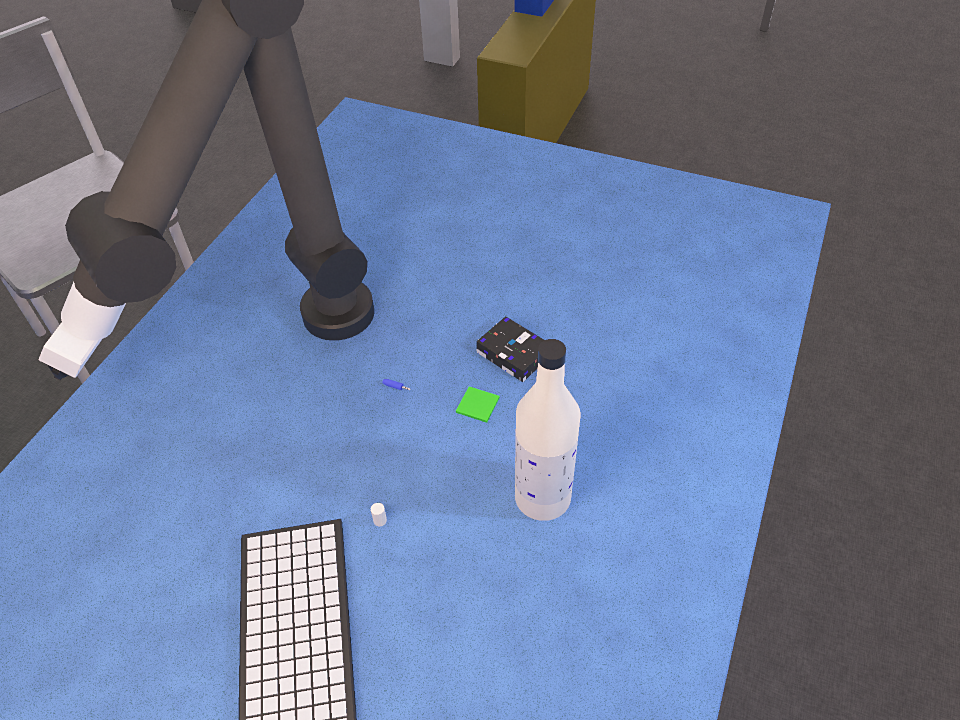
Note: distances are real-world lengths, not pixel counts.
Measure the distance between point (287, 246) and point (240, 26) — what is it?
398mm

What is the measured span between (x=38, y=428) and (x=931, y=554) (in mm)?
2339

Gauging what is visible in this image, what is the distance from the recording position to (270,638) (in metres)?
0.986

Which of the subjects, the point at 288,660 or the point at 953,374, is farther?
the point at 953,374

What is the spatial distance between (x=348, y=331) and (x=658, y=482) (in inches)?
20.65

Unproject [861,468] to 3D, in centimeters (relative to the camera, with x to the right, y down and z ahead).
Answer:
(98.7, 28.1, 215.2)

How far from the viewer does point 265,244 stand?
4.817 ft

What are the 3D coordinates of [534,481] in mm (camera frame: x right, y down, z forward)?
(68, 151, 1031)

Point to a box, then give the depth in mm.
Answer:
[511,348], 1259 mm

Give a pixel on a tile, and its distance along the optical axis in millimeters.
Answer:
(477, 404), 1220 millimeters

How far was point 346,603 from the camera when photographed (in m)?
1.017

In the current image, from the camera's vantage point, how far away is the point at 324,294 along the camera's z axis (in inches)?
48.49

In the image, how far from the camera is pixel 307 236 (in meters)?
1.177

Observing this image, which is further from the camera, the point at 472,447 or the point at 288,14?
the point at 472,447

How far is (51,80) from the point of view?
2.148 m

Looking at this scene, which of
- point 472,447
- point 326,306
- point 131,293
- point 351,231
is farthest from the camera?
point 351,231

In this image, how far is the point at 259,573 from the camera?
1.041 meters

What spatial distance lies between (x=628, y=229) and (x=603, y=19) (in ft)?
8.473

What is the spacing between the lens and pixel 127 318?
2565mm
